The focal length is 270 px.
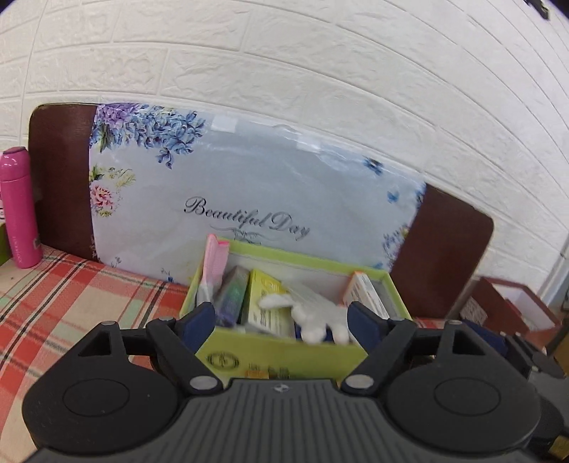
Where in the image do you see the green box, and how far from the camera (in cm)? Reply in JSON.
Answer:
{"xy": [284, 350], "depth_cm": 24.7}

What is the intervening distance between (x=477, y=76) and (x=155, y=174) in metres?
0.522

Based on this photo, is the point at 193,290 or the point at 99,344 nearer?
the point at 99,344

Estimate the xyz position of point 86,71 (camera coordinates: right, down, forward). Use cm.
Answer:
(-28.7, -25.1, 25.0)

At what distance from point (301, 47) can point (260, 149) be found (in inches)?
5.85

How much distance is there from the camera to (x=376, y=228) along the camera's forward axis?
0.373 m

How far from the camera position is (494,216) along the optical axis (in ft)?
1.319

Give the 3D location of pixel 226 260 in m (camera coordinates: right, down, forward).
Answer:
(-0.071, 0.026, 0.345)

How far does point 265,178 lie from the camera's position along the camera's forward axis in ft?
1.082

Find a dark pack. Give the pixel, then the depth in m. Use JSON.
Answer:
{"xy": [233, 295], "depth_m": 0.297}

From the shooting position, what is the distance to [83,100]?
26.9 centimetres

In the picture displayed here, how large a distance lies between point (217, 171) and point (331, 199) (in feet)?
0.508

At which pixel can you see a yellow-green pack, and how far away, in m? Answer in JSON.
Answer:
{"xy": [259, 287], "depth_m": 0.351}

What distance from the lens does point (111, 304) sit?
309mm

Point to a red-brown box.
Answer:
(512, 310)

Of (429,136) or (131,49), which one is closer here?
(131,49)

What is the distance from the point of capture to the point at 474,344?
2.74 inches

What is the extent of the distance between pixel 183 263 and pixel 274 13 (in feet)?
1.252

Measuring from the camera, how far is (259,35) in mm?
261

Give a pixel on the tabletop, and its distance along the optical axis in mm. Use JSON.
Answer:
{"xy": [71, 295], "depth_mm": 290}

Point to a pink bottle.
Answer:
[19, 210]

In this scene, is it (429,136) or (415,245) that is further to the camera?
(415,245)

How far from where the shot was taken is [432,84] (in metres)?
0.292
